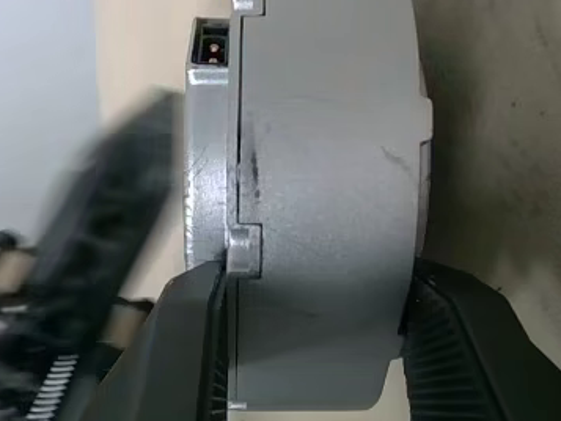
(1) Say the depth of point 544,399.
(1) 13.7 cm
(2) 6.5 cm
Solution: 2
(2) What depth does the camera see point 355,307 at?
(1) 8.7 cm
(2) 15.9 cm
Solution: 1
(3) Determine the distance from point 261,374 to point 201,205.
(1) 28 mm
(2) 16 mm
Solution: 1
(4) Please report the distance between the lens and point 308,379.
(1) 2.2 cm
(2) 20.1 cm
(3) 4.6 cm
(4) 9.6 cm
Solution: 4
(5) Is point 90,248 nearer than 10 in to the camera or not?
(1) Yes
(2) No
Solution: 1
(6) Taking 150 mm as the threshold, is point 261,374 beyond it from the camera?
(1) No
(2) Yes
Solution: 1
